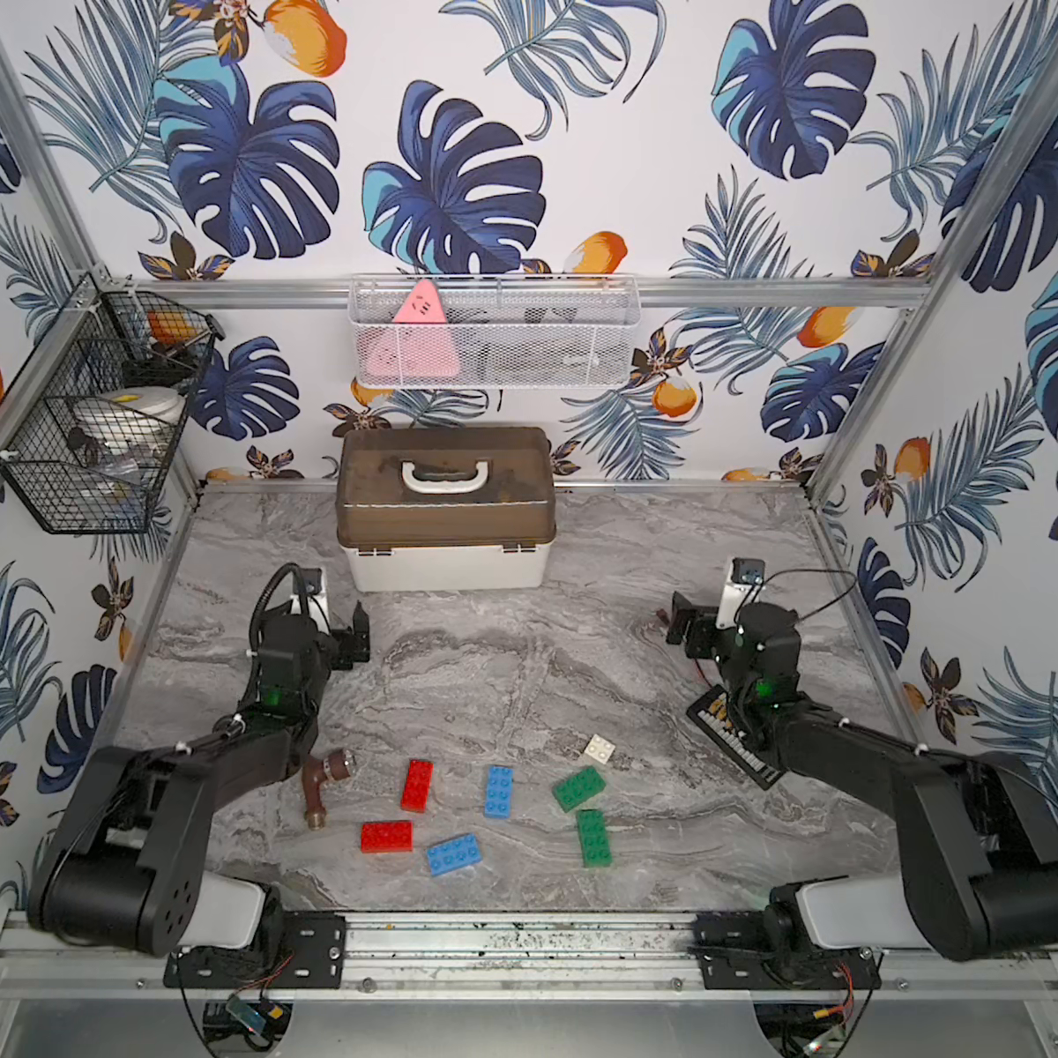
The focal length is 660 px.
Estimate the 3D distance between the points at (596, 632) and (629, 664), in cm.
7.3
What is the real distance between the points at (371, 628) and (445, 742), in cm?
22.7
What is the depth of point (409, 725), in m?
0.95
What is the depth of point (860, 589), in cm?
115.0
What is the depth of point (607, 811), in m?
0.86
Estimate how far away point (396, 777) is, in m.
0.89
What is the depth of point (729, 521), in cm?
119.6
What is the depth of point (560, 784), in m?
0.88
